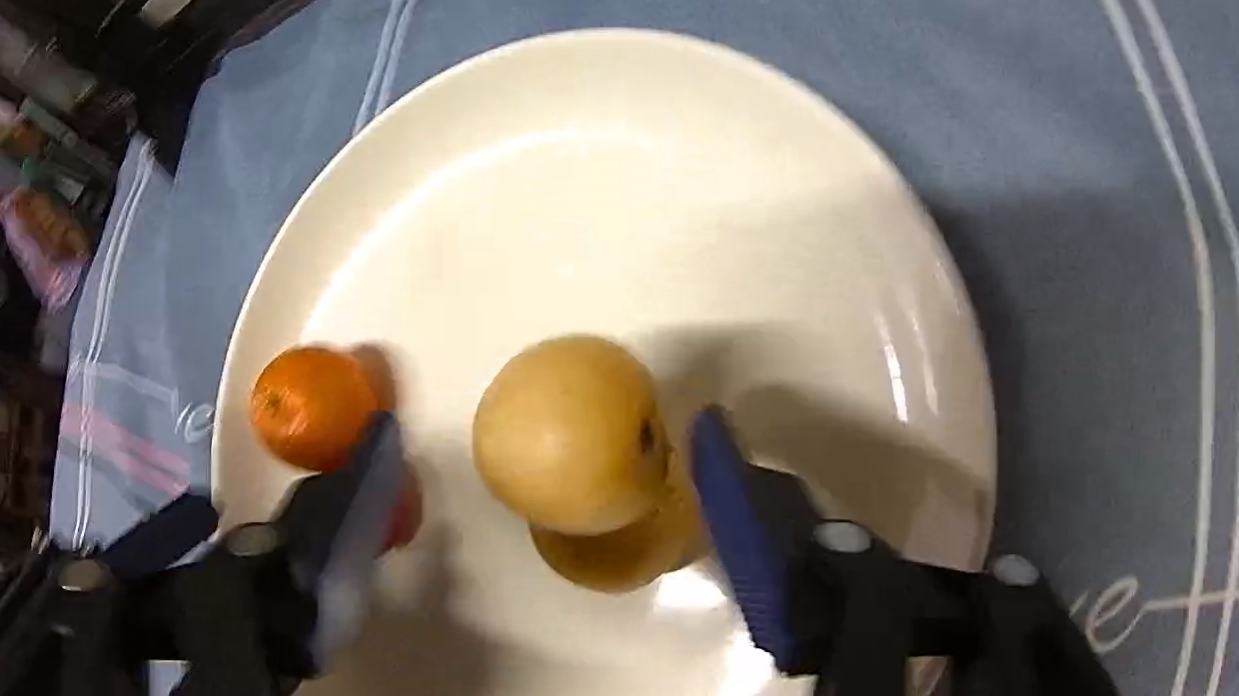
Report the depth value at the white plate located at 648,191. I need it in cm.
Approximately 17.4 centimeters

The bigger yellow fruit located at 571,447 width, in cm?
Approximately 3.5 centimeters

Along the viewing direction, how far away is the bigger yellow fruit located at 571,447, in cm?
Approximately 10.4 centimeters

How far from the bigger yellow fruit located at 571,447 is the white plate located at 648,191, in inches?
Approximately 3.6 inches

